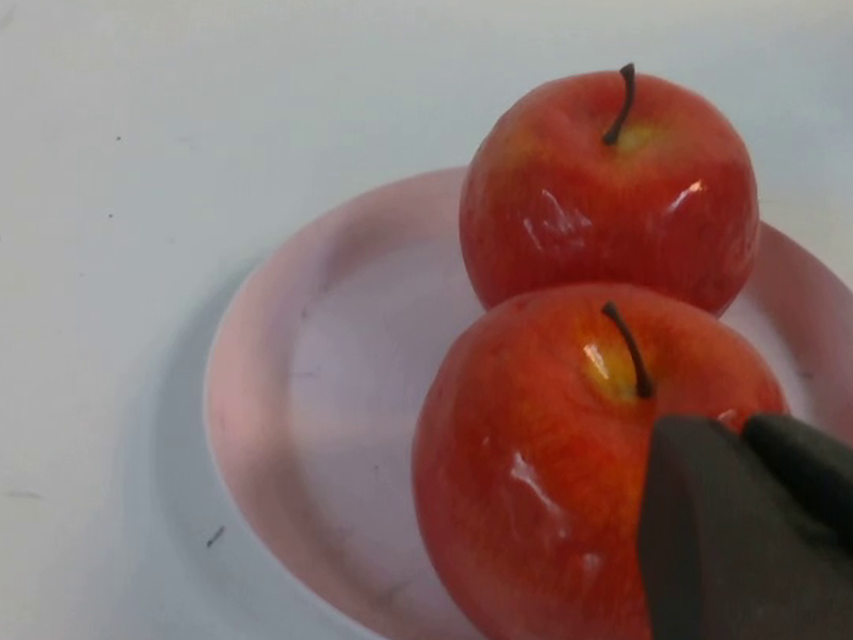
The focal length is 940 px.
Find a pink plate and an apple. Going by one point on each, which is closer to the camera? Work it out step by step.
Pink plate: pixel (336, 334), depth ≈ 29.8 cm
Apple: pixel (610, 178), depth ≈ 22.6 cm
Compare the depths: 22.6 < 29.8
Answer: apple
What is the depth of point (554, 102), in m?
0.246
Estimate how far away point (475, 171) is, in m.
0.260
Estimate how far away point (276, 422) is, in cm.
27.1
